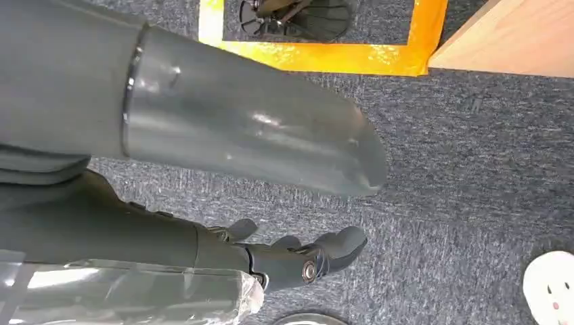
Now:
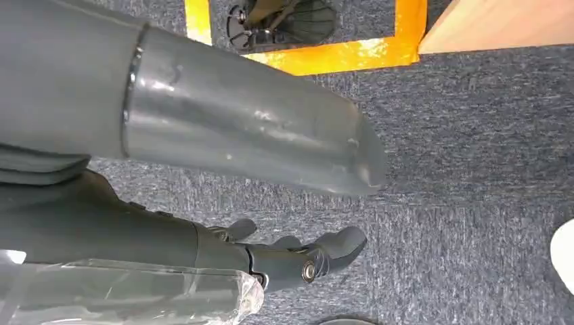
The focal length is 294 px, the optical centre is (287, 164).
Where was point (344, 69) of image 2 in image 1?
[351, 71]
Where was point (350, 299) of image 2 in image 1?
[324, 296]
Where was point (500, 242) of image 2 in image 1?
[477, 263]
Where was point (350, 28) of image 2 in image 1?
[363, 30]
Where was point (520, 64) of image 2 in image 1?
[527, 92]
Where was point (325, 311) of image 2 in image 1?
[299, 303]
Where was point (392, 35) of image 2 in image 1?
[405, 44]
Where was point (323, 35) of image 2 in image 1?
[336, 34]
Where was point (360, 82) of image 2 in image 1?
[365, 86]
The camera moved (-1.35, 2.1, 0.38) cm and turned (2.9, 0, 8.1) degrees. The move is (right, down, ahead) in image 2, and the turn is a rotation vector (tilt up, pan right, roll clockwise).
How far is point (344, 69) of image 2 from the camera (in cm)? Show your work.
In image 1: (351, 71)
Lens distortion: small
With the camera's turn undone = (351, 71) rotated by (-2.9, 0, -8.1) degrees = (338, 79)
Disparity in y = 79 − 69 = 10 px
Pixels from centre = 79 − 164 = -85 px
Depth = (focal length × move down − pixels from centre × move ahead) / disparity = (294 × 2.1 − (-85) × 0.38) / 10 = (617.4 − (-32.3)) / 10 = 649.7 / 10 = 65.0 cm
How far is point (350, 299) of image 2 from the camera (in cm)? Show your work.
In image 1: (324, 296)
Lens distortion: small
With the camera's turn undone = (324, 296) rotated by (-2.9, 0, -8.1) degrees = (345, 307)
Disparity in y = 307 − 299 = 8 px, too small to triangulate
Estimated depth ≈ 72.7 cm
